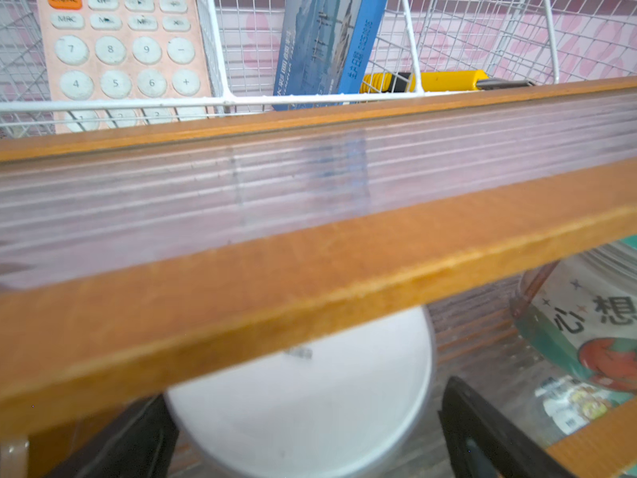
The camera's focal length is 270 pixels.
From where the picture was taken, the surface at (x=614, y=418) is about 6.1 inches away.
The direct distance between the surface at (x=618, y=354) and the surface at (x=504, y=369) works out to 2.2 inches.
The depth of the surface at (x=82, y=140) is 3.5 inches.
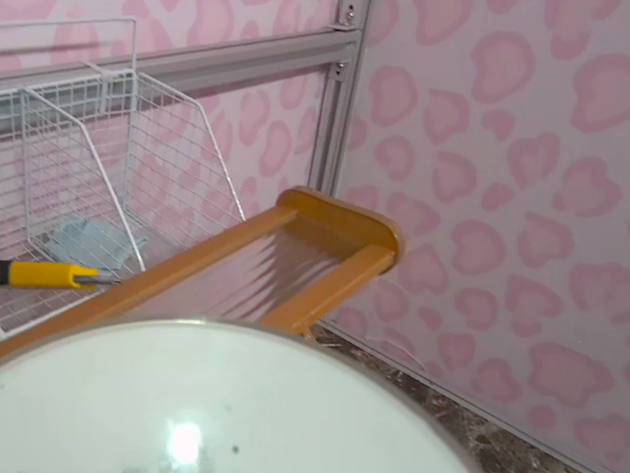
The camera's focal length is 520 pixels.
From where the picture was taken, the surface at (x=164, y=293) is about 12.3 inches away.
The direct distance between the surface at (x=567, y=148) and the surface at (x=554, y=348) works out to 9.3 inches.
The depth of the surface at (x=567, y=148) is 27.2 inches.
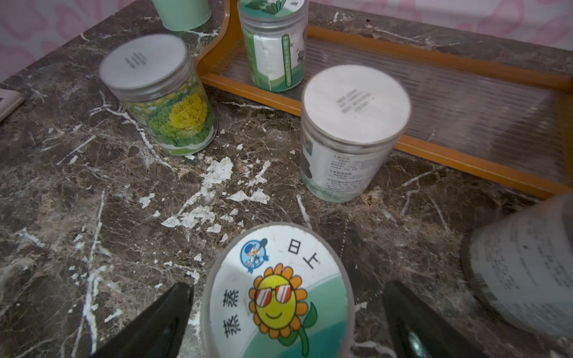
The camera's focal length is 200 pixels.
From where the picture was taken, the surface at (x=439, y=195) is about 8.9 inches away.
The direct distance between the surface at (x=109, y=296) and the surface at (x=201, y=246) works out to 3.7 inches.
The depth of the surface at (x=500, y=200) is 8.6 inches.
